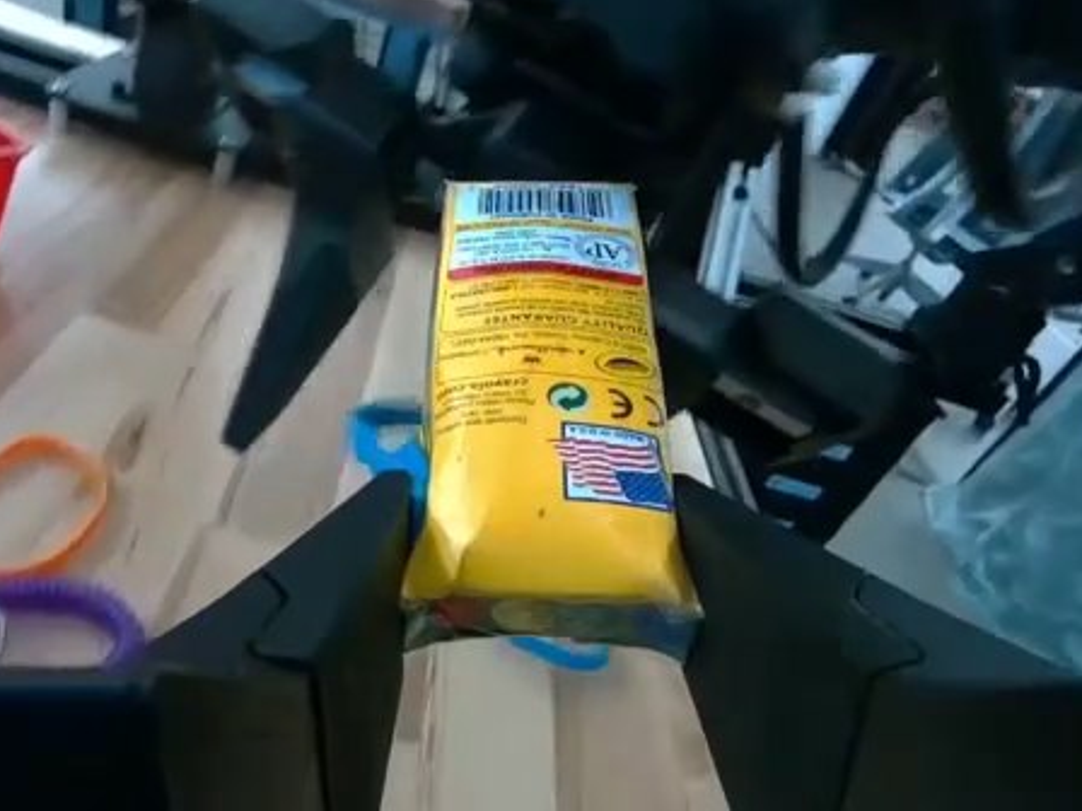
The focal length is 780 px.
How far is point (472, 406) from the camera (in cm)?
10.4
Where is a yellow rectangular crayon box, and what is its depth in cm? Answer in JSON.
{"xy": [547, 546], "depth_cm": 8.7}
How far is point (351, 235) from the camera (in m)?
0.18
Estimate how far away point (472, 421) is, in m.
0.10
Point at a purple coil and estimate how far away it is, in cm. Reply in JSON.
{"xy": [71, 597], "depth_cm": 23.1}
